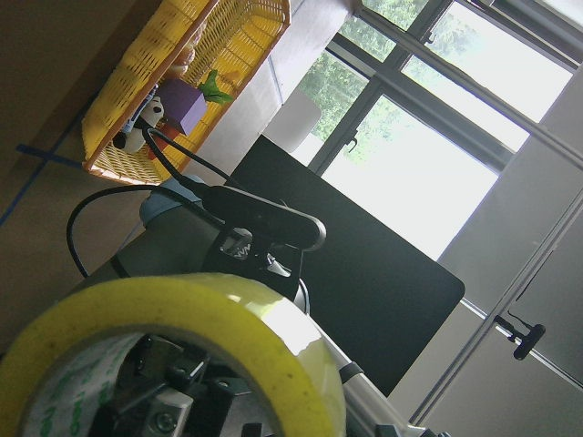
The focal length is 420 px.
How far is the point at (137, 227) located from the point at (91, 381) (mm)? 857
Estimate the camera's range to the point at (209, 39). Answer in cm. 70.6
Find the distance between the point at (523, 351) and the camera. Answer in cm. 120.4
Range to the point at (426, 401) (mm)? 1280
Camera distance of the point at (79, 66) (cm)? 50.1
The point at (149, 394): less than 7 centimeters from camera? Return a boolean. false
